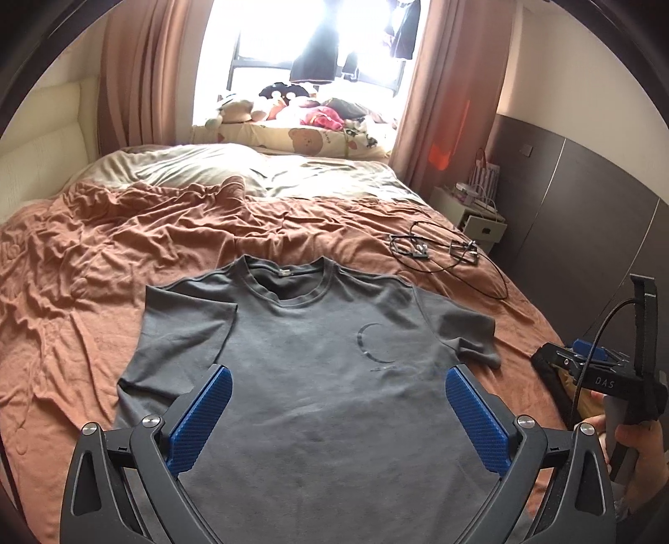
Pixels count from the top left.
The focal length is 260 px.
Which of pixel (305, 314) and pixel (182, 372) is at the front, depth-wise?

Pixel (182, 372).

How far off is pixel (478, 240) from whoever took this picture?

140.5 cm.

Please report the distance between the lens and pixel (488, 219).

134.0 cm.

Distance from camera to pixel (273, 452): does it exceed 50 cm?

No.

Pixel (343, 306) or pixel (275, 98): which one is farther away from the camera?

Pixel (275, 98).

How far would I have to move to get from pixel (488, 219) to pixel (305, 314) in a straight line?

140.1 cm.

